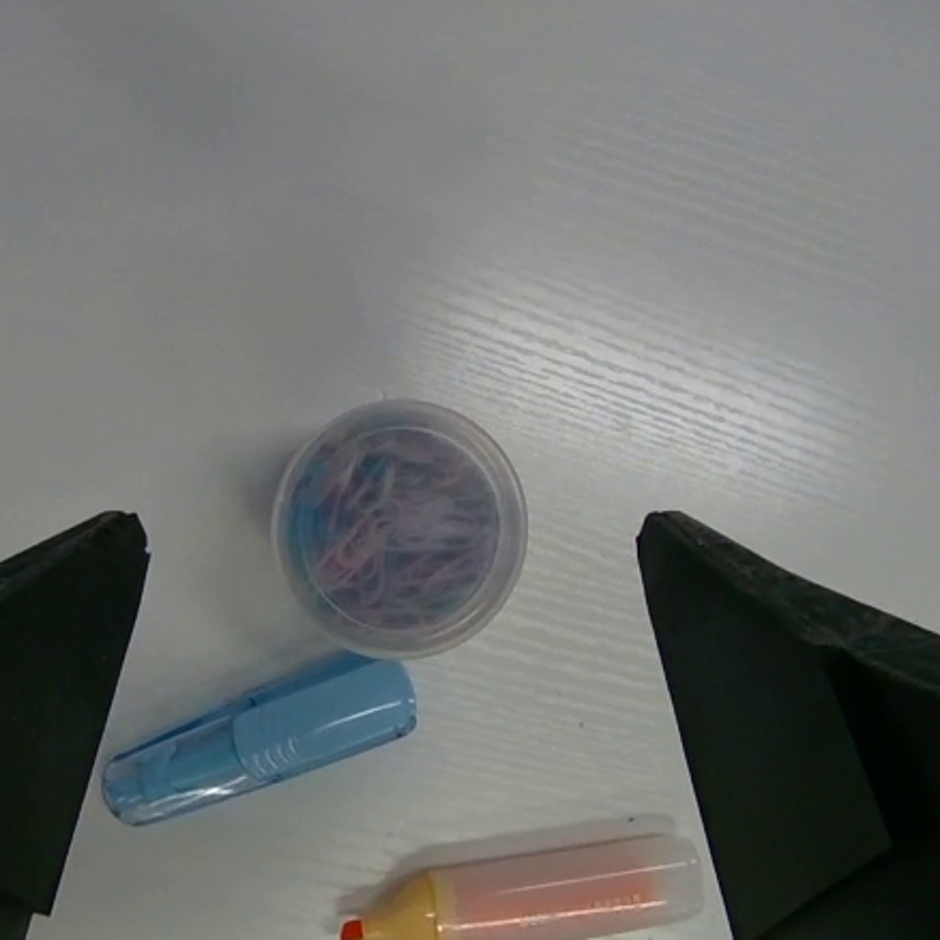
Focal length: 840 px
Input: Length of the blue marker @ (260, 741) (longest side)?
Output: The estimate for the length of the blue marker @ (260, 741) is 8.6 cm.
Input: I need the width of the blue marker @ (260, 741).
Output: The breadth of the blue marker @ (260, 741) is about 2.4 cm.
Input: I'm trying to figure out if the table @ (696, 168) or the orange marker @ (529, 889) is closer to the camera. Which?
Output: In the comparison between the table and the orange marker @ (529, 889), the closer to the camera is the orange marker.
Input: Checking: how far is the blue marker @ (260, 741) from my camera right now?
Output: In camera coordinates, the blue marker @ (260, 741) has a depth of 21.9 cm.
